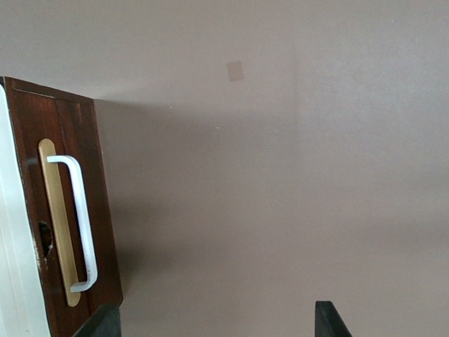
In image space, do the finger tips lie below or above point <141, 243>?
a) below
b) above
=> a)
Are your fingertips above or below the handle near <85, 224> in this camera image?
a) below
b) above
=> a)
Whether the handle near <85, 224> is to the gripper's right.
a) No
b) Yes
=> a)
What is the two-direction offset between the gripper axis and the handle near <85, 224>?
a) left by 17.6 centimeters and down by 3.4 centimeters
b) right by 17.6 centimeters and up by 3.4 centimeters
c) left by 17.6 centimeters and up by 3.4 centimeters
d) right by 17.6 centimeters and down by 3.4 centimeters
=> a)
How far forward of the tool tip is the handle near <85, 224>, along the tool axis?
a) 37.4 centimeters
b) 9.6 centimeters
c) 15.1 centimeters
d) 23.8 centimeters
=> d)
